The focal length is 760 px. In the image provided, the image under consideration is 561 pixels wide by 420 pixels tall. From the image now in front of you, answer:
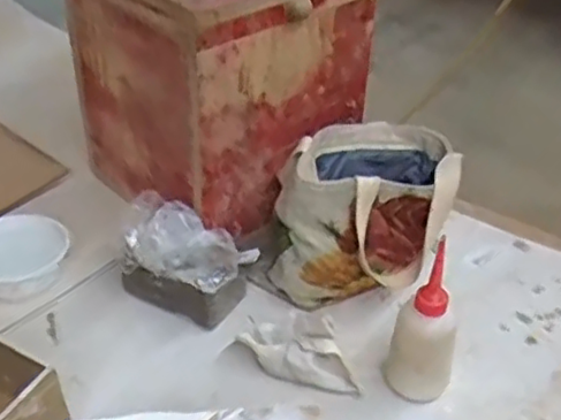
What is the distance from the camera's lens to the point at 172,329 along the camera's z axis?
0.802 meters

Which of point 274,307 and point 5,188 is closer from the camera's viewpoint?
point 274,307

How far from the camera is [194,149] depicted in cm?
77.7

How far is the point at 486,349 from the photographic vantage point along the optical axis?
2.554 feet

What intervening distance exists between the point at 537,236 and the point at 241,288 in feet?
1.283

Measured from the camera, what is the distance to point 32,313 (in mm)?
809

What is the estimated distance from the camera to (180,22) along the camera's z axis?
0.710 meters

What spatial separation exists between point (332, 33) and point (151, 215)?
27.5 cm

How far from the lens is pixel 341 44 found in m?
0.834

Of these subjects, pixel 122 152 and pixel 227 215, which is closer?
pixel 227 215

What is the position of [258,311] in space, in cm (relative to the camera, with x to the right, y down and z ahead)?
(-2.4, 11.0, 81.9)

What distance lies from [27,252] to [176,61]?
0.271 m

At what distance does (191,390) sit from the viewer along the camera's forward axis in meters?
0.748

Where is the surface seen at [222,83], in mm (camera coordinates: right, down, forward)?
(-57, -125, 750)

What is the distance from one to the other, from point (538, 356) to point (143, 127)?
491mm

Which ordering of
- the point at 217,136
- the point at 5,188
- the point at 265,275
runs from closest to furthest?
the point at 217,136, the point at 265,275, the point at 5,188

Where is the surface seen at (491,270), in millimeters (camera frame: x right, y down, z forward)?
(246, 71, 879)

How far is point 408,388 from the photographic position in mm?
725

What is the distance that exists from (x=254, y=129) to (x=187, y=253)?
0.153 metres

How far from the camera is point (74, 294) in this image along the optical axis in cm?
82.3

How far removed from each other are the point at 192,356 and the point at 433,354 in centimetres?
24.7

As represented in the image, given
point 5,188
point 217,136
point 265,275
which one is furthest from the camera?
point 5,188

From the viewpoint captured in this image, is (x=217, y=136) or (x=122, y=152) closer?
(x=217, y=136)
